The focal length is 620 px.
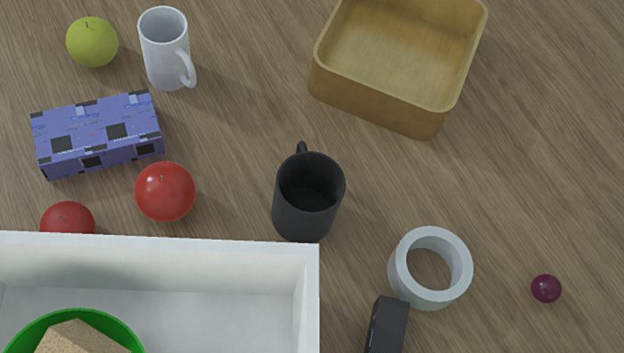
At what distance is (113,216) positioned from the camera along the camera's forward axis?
33.28 inches

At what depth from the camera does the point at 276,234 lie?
86.2cm

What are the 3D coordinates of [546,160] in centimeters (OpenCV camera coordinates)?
(36.1, -2.4, 96.8)

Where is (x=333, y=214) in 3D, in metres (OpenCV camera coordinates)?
(0.028, 0.049, 0.799)

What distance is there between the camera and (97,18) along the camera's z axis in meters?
0.912

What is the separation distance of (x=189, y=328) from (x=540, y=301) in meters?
0.471

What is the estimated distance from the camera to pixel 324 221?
0.798 meters

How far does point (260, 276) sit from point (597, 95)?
0.659 m

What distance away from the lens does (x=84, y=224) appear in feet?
2.560

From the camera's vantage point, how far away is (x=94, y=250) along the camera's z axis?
0.661m

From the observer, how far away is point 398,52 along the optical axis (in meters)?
1.027

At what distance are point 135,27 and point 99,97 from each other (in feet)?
0.471

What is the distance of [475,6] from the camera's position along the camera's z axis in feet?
3.268

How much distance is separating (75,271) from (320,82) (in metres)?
0.440

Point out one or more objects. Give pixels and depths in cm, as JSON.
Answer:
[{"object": "mug", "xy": [306, 193], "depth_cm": 89.2}, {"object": "bin", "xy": [396, 50], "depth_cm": 102.8}, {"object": "ball", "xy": [546, 288], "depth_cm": 83.4}]
